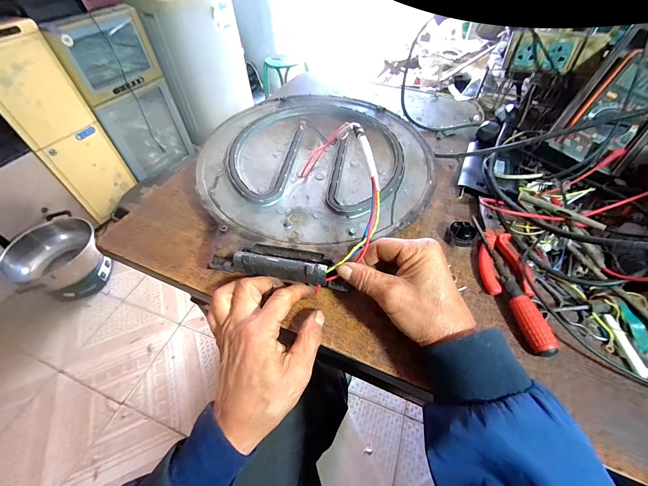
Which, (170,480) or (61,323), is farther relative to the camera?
(61,323)

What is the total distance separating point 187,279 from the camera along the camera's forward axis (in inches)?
12.84

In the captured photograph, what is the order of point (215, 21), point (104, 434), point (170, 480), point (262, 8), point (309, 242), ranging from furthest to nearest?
point (262, 8), point (215, 21), point (104, 434), point (309, 242), point (170, 480)

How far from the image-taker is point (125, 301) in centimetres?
120.9

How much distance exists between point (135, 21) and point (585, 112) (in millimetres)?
1860

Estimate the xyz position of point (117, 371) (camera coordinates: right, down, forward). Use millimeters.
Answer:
(-759, 472, 1041)

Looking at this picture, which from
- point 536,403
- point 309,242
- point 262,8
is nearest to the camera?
point 536,403

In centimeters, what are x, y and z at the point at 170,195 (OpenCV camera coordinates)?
(-22.7, -7.0, 41.8)

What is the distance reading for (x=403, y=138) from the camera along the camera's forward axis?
0.440m

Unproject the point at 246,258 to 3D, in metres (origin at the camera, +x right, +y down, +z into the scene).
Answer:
(-0.080, 0.016, 0.290)

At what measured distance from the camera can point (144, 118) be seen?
1.671 m

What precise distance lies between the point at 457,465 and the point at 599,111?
19.99 inches

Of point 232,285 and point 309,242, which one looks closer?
point 232,285

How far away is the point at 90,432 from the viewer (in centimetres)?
92.3

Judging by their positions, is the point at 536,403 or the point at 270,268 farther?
the point at 270,268

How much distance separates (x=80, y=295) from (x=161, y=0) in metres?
1.405

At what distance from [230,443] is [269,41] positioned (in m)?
2.626

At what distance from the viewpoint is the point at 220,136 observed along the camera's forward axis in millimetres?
441

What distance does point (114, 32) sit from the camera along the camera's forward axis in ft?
4.436

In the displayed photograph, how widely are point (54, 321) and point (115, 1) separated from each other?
1448 millimetres

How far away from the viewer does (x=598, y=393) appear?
0.833 ft

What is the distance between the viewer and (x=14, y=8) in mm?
1021

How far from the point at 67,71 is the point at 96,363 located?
120.2cm
